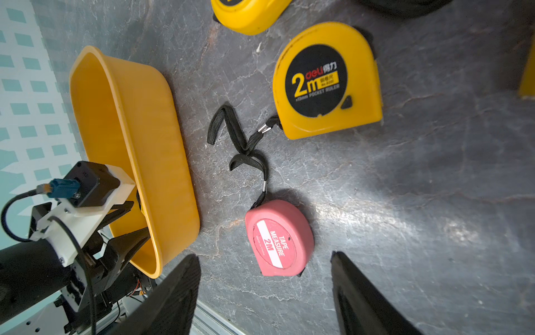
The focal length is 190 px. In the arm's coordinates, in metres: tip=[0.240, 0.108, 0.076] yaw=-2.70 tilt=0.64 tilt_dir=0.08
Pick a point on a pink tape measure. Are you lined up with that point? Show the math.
Pink tape measure: at (279, 232)
Going straight down, the gripper lands at: (315, 209)
Gap right in the image ≈ -0.021 m
Gap up in the image ≈ -0.017 m
Image right, in the arm's axes = (cos(yaw), sin(yaw)) = (cos(-2.70), sin(-2.70)) = (-0.904, -0.427)
Image up, in the arm's axes = (-sin(yaw), cos(yaw)) = (0.427, -0.904)
Move = gap right × image right + gap up × image up = -0.021 × (-0.904, -0.427) + (-0.017) × (0.427, -0.904) = (0.012, 0.024) m
New position = tip + move = (0.240, 0.108) + (0.012, 0.024) = (0.252, 0.132) m
Distance to move = √(0.012² + 0.024²) = 0.027 m
Lined up (within 0.02 m)? 0.027 ≥ 0.02, so no
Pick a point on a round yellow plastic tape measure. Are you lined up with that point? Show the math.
Round yellow plastic tape measure: at (326, 78)
Going straight down, the gripper lands at: (315, 209)
Gap right in the image ≈ 0.011 m
Gap up in the image ≈ 0.089 m
Image right, in the arm's axes = (cos(yaw), sin(yaw)) = (cos(-2.70), sin(-2.70)) = (-0.904, -0.427)
Image up, in the arm's axes = (-sin(yaw), cos(yaw)) = (0.427, -0.904)
Move = gap right × image right + gap up × image up = 0.011 × (-0.904, -0.427) + 0.089 × (0.427, -0.904) = (0.028, -0.085) m
New position = tip + move = (0.240, 0.108) + (0.028, -0.085) = (0.268, 0.023) m
Distance to move = √(0.028² + (-0.085)²) = 0.089 m
Lined up (within 0.02 m)? 0.089 ≥ 0.02, so no
